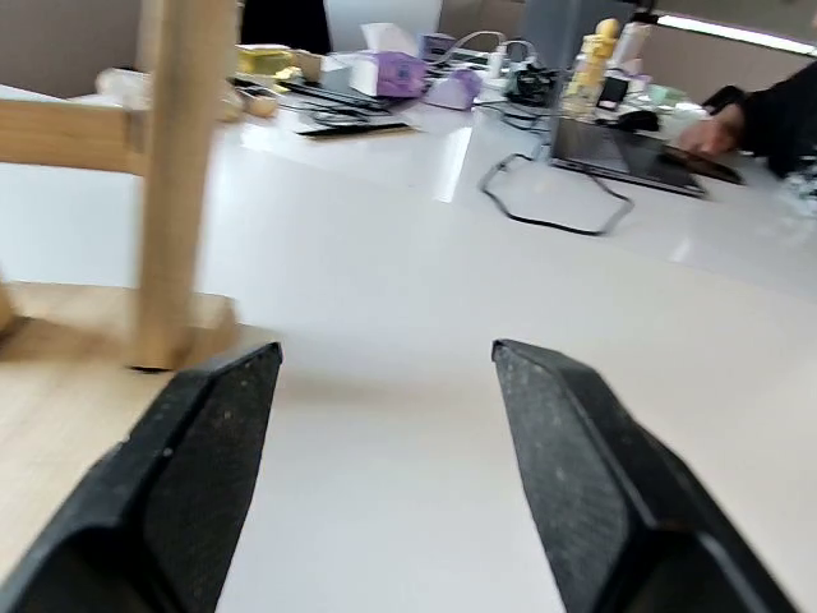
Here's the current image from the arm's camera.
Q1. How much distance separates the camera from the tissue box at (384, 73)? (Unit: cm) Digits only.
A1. 71.6

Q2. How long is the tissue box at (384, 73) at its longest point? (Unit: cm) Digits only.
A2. 14.1

